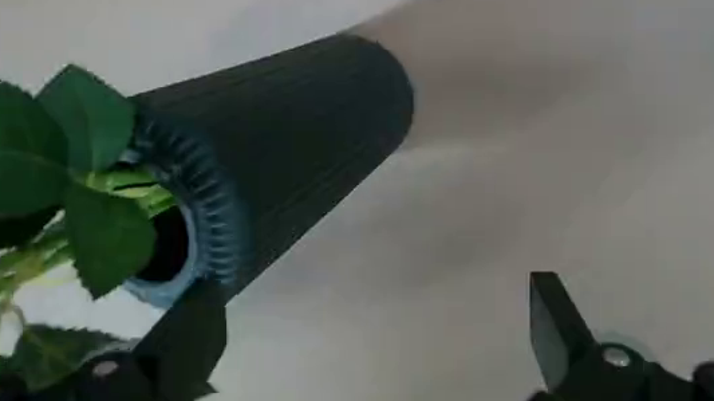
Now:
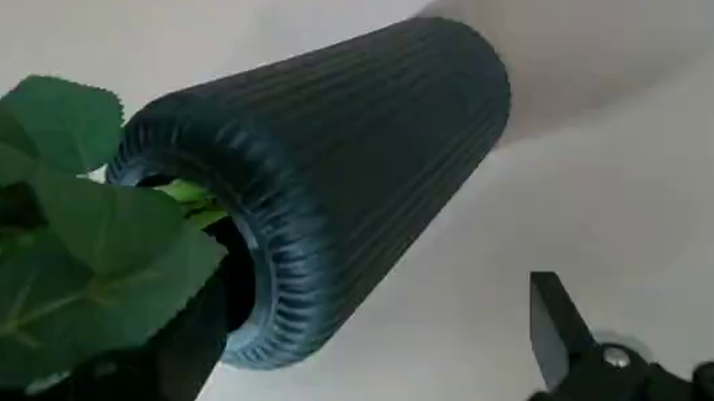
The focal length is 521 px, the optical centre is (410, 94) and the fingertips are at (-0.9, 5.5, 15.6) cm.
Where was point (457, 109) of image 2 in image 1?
[363, 121]
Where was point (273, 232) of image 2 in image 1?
[207, 213]
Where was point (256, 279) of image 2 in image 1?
[189, 246]
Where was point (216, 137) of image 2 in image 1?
[170, 140]
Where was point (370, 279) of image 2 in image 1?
[275, 252]
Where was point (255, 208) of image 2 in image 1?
[195, 195]
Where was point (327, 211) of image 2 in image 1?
[249, 199]
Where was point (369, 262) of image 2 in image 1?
[276, 240]
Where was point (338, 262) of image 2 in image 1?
[252, 238]
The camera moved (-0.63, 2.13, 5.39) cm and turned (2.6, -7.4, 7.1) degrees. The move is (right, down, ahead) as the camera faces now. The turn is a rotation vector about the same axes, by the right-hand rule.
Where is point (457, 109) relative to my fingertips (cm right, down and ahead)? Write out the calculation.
Same point in image 1: (363, 121)
Lens distortion: small
Corrected for the turn = (363, 121) rotated by (-2.6, 7.4, -7.1) degrees = (435, 146)
Disparity in y = 146 − 109 = 37 px
Pixels from centre = 146 − 94 = 52 px
Depth = (focal length × move down − pixels from centre × move ahead) / disparity = (521 × 2.13 − 52 × 5.39) / 37 = (1109.73 − 280.28) / 37 = 829.45 / 37 = 22.4 cm
Right of the camera = (x − centre x) × depth / focal length = (457 − 410) × 22.4 / 521 = 2.0 cm
Down from the camera = (y − centre y) × depth / focal length = (109 − 94) × 22.4 / 521 = 0.6 cm
Offset = (right, down, depth) − fingertips = (2.0, 0.6, 22.4) − (-0.9, 5.5, 15.6) = (2.9, -4.9, 6.8) cm
Between the fingers? no
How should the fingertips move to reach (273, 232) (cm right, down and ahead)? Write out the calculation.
Same point in image 1: (207, 213)
Lens distortion: small, but the point shifts too little to triangulate reliably
Depth ≈ 13.7 cm
Right of the camera = (x − centre x) × depth / focal length = (273 − 410) × 13.7 / 521 = -3.6 cm
Down from the camera = (y − centre y) × depth / focal length = (232 − 94) × 13.7 / 521 = 3.6 cm
Offset = (right, down, depth) − fingertips = (-3.6, 3.6, 13.7) − (-0.9, 5.5, 15.6) = (-2.7, -1.9, -1.9) cm
Between the fingers? no
